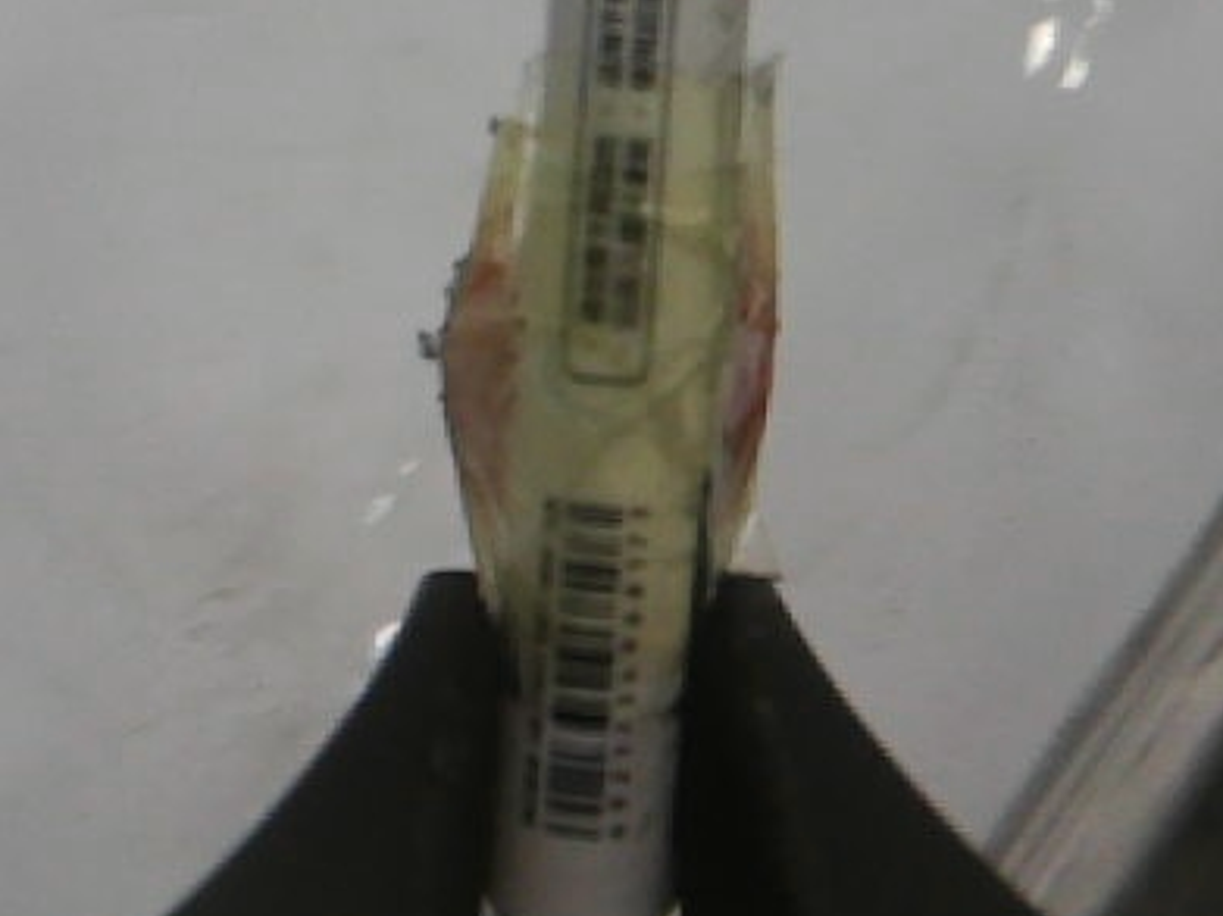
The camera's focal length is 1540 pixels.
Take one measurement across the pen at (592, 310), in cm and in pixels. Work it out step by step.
Real size ≈ 2.2 cm
Opposite edges: (446, 306), (775, 317)
Size in pixels = sqrt((775 - 446)^2 + (317 - 306)^2) = 329 px
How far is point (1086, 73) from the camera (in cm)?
25.0
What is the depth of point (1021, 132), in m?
0.241
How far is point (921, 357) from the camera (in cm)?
21.9
